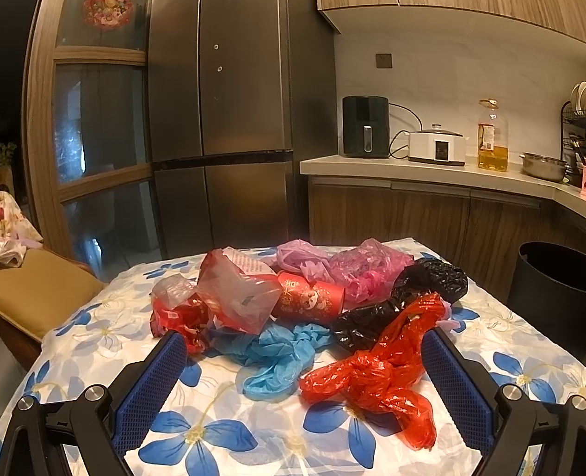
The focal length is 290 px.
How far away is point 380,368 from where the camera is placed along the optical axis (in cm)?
22.7

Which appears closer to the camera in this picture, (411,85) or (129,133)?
(129,133)

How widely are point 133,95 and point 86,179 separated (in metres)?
0.493

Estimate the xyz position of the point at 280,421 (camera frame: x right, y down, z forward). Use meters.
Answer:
(-0.013, 0.162, 0.217)

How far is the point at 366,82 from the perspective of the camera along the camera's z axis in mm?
1346

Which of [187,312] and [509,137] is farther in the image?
[509,137]

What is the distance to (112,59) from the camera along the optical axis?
0.918m

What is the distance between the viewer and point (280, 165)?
97.1 centimetres

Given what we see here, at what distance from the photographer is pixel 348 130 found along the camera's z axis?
1.245 m

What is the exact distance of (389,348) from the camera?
9.59 inches

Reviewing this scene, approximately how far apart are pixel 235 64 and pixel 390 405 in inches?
42.59

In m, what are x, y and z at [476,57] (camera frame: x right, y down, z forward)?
(0.944, -0.973, 1.048)

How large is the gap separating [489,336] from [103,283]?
103.6 centimetres

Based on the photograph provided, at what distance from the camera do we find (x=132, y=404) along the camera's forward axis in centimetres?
6.4

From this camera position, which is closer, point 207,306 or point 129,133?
point 207,306

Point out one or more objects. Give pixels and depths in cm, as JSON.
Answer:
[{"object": "pink bag", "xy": [364, 266], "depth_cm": 39.4}, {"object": "tabletop", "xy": [286, 474], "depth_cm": 16.4}, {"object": "red bag", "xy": [378, 377], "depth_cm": 21.9}, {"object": "black bag", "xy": [424, 285], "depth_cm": 37.0}, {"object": "blue bag", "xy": [276, 359], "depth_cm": 27.7}]

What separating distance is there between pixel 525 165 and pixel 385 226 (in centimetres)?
84.1

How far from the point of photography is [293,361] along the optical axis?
10.68 inches
